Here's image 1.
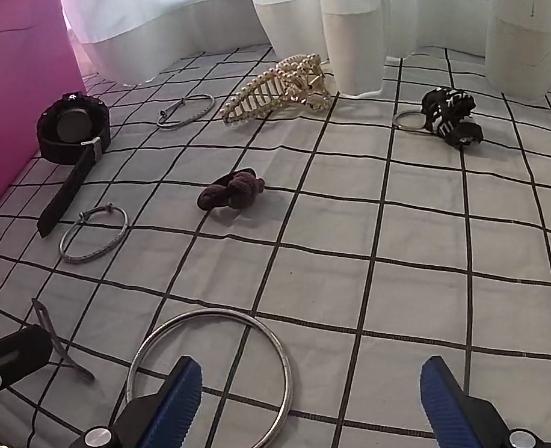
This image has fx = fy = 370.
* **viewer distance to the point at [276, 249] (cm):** 18.2
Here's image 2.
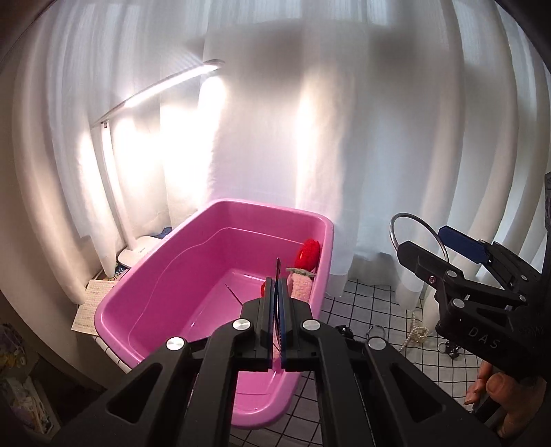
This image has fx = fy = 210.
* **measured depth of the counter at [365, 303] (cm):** 44.1
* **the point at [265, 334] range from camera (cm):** 7.5
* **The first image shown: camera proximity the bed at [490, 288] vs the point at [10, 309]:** bed at [490, 288]
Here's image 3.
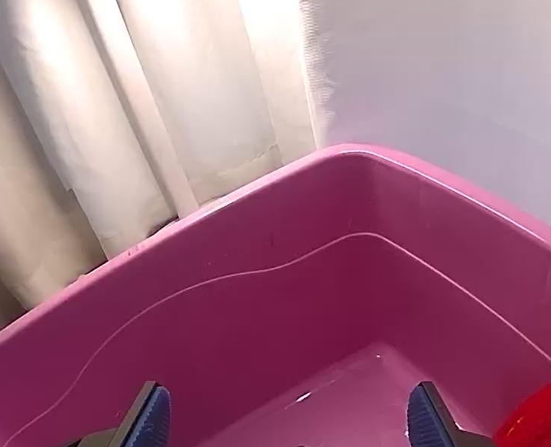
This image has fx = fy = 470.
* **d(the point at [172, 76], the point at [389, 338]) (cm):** 36.5
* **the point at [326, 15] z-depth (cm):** 25.7
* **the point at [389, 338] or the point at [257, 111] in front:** point at [389, 338]
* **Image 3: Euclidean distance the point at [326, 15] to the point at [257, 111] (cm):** 32.3
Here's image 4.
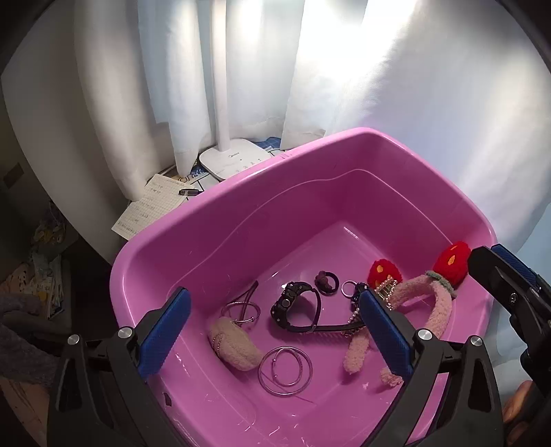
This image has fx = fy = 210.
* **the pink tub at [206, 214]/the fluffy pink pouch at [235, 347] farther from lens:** fluffy pink pouch
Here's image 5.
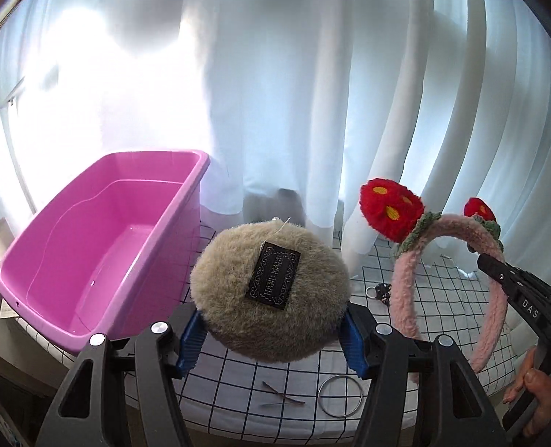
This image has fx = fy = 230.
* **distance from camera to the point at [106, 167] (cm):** 35.0
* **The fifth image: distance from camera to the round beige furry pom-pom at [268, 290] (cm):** 8.5
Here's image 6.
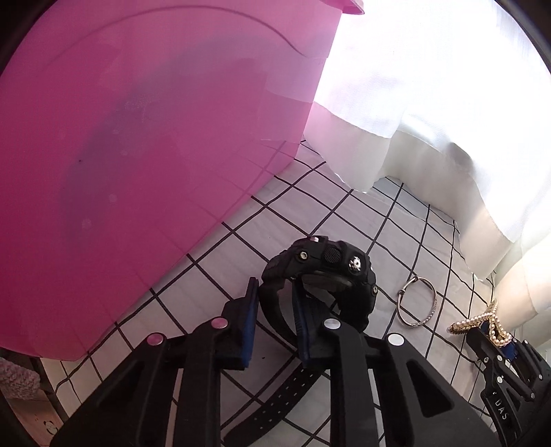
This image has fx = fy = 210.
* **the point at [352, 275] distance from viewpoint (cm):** 9.8
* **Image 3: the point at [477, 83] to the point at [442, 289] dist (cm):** 13.4
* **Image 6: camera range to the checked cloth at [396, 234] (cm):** 18.4
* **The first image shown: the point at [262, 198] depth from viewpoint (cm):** 20.8
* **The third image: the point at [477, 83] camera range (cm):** 26.2
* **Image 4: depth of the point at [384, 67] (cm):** 17.3
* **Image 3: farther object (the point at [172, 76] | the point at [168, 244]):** point at [172, 76]
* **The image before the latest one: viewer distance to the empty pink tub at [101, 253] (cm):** 35.8
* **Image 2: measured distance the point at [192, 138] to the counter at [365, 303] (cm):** 57.6
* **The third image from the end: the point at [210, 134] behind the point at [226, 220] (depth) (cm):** 25.6
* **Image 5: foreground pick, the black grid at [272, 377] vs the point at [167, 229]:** point at [167, 229]
